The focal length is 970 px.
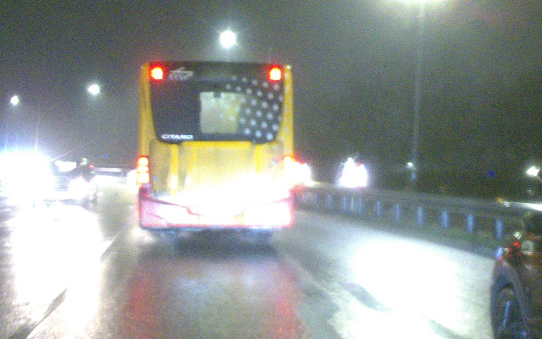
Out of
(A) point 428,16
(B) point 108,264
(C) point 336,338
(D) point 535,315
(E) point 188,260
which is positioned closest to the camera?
(D) point 535,315

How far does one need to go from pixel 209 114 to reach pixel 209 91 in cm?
35

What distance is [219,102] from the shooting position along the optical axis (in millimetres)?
14978

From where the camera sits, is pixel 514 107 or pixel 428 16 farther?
pixel 514 107

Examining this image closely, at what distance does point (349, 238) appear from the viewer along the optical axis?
83.8ft

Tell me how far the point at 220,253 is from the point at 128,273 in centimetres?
266

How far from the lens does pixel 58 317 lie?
28.7 ft

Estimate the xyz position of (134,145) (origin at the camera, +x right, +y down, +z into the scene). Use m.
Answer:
(-2.07, -0.31, 14.85)

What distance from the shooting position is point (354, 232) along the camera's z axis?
25.5m

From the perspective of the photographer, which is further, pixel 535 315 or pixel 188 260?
pixel 188 260

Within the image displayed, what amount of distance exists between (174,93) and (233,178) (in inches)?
63.0

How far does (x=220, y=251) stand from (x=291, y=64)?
312 centimetres

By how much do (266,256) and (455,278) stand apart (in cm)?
346

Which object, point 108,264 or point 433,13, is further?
point 433,13

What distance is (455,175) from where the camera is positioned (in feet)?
134

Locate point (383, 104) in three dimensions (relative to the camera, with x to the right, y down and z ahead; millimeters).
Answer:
(6501, -3444, 54990)

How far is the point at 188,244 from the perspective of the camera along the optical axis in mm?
14957

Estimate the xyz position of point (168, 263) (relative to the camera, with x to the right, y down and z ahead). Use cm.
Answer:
(-156, 150, 1495)

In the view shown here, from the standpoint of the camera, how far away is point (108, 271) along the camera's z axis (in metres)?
12.7

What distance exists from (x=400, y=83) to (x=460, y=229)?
34482 millimetres

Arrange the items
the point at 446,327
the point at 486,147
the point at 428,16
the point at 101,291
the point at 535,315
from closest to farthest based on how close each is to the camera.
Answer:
the point at 535,315, the point at 446,327, the point at 101,291, the point at 428,16, the point at 486,147

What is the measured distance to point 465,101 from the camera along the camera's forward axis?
5244 centimetres

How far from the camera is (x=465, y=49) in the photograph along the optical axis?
183ft
